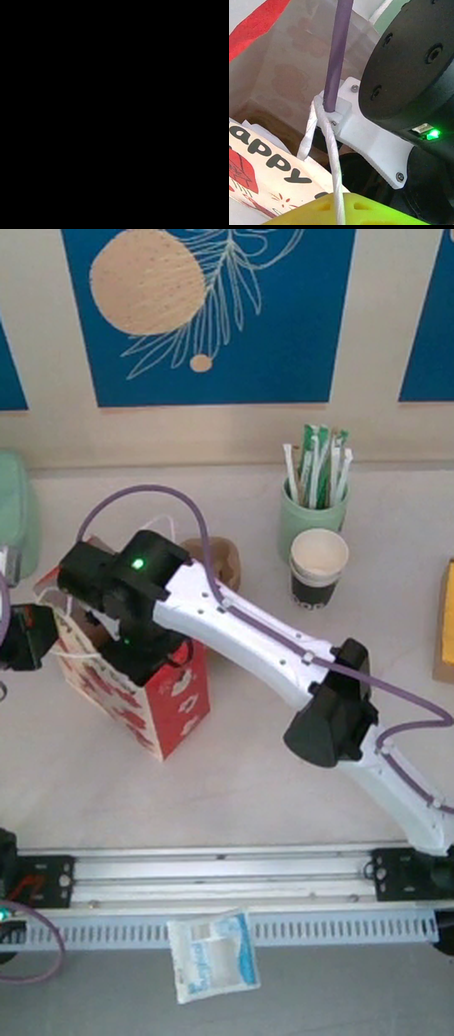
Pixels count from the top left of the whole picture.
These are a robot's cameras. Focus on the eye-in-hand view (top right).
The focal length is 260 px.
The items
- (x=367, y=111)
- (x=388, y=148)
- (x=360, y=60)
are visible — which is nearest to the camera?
(x=367, y=111)

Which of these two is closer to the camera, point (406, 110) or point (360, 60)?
point (406, 110)

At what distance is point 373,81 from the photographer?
10.5 centimetres

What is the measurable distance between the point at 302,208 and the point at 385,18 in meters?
0.51

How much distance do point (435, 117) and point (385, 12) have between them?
0.49 metres

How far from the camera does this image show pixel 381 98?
94 millimetres

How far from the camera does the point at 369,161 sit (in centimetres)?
16.6

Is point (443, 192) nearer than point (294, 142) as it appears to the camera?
Yes

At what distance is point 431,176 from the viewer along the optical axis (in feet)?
0.52

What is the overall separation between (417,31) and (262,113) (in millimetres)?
303

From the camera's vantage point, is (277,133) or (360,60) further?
(277,133)

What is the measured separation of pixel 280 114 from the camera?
1.181 feet

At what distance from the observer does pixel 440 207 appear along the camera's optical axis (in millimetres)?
156

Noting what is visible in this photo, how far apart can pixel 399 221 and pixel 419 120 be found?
1.13 inches

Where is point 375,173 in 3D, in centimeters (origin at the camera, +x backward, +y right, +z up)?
(-18.8, 2.4, -4.4)

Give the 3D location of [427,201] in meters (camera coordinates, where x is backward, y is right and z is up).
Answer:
(-0.161, 0.053, -0.054)

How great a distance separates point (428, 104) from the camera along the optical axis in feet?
0.24

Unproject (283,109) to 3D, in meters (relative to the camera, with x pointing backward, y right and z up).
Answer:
(-0.354, -0.079, 0.004)

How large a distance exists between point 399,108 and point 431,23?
0.097 feet

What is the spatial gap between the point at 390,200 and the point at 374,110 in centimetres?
9.4

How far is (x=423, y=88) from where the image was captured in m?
0.07

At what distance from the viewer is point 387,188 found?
17.0 cm

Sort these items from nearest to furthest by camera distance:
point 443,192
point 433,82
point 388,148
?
point 433,82
point 443,192
point 388,148
